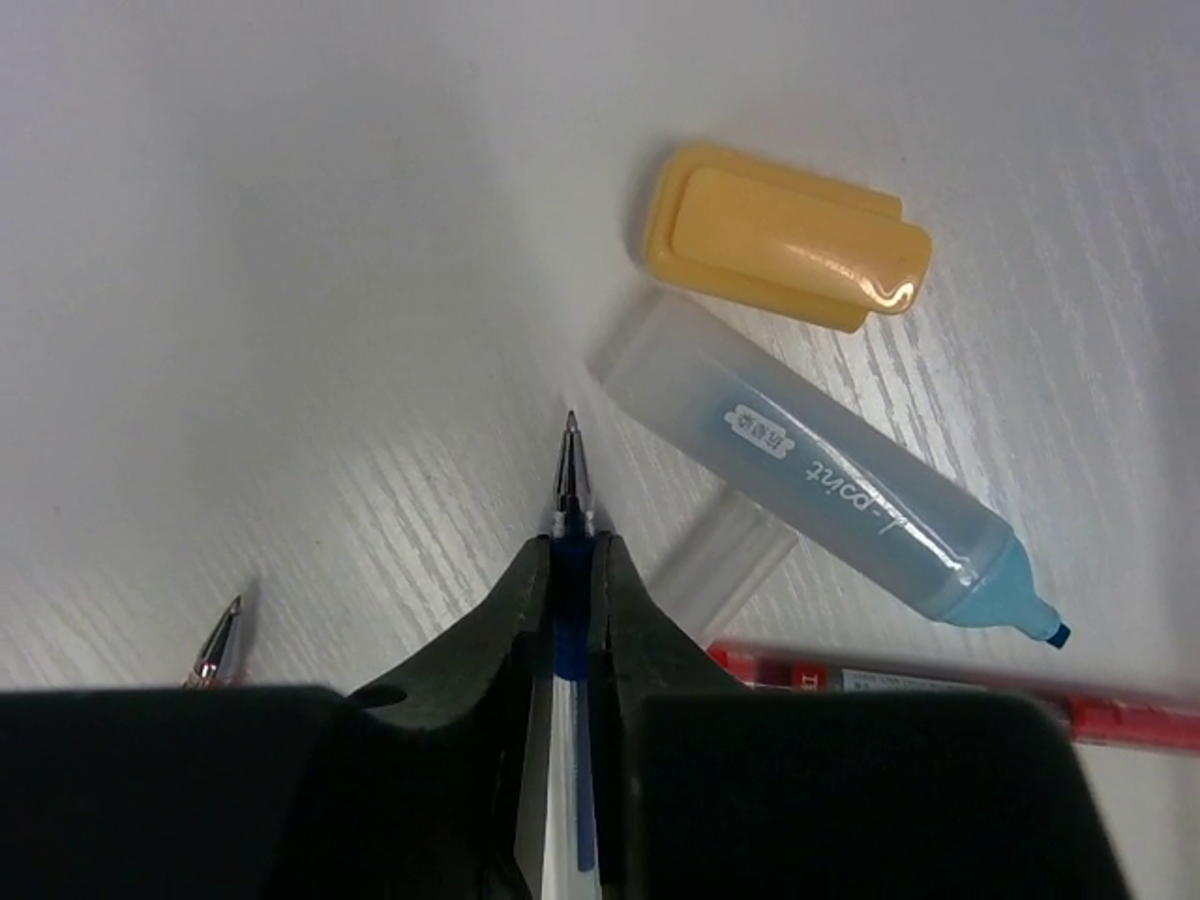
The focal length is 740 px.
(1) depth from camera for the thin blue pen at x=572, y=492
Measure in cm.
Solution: Roughly 14 cm from the viewpoint.
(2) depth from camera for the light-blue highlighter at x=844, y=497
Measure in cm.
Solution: Roughly 13 cm from the viewpoint.
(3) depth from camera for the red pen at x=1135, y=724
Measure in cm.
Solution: Roughly 15 cm from the viewpoint.
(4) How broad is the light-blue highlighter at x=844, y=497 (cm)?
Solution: 2 cm or so.
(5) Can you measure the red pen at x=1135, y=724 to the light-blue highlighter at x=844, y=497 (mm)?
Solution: The distance is about 81 mm.
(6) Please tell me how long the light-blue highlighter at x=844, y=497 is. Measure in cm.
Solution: close to 10 cm
